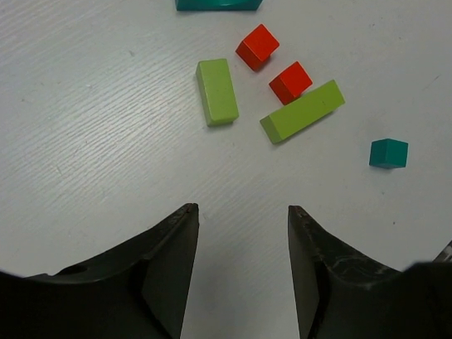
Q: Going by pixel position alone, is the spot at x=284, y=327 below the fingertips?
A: yes
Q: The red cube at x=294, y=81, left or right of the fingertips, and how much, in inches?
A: right by 1.6 in
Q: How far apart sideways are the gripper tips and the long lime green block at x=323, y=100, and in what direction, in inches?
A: right by 2.7 in
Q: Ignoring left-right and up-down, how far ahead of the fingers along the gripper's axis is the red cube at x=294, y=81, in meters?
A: roughly 0.166 m
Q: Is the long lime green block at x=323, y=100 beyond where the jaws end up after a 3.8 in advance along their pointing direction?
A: yes
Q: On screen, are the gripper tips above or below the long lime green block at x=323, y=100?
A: below
